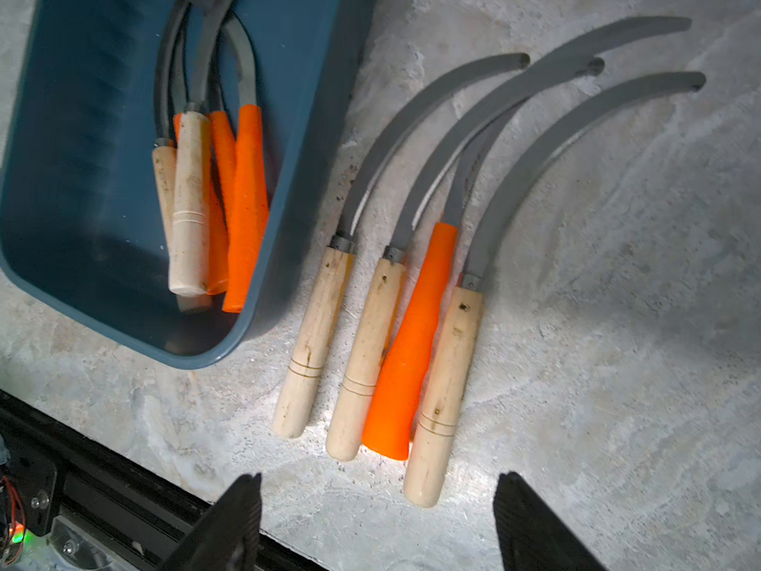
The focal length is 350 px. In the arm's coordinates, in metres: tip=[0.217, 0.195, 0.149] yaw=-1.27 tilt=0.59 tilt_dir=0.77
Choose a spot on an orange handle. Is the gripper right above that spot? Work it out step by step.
Orange handle: pixel (408, 359)
Where the gripper would land: (432, 395)
Error right in the image ≈ -0.015 m
Error up in the image ≈ 0.018 m
Image right, in the arm's axes = (cos(yaw), sin(yaw)) = (cos(-1.27), sin(-1.27)) = (0.296, -0.955)
Image up, in the arm's axes = (-sin(yaw), cos(yaw)) = (0.955, 0.296)
Move = error right * image right + error up * image up = -0.015 * (0.296, -0.955) + 0.018 * (0.955, 0.296) = (0.013, 0.020) m
Target = tip + move = (0.217, 0.195) + (0.013, 0.020) = (0.230, 0.215) m
Length of the move = sqrt(0.013^2 + 0.020^2) = 0.024 m
Lined up (within 0.02 m)? 0.024 >= 0.02, so no
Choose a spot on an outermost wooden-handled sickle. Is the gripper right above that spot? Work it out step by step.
Outermost wooden-handled sickle: pixel (456, 344)
Where the gripper would land: (432, 395)
Error right in the image ≈ 0.015 m
Error up in the image ≈ 0.028 m
Image right, in the arm's axes = (cos(yaw), sin(yaw)) = (cos(-1.27), sin(-1.27)) = (0.296, -0.955)
Image up, in the arm's axes = (-sin(yaw), cos(yaw)) = (0.955, 0.296)
Move = error right * image right + error up * image up = 0.015 * (0.296, -0.955) + 0.028 * (0.955, 0.296) = (0.031, -0.006) m
Target = tip + move = (0.217, 0.195) + (0.031, -0.006) = (0.248, 0.189) m
Length of the move = sqrt(0.031^2 + (-0.006)^2) = 0.032 m
Lined up (within 0.02 m)? 0.032 >= 0.02, so no
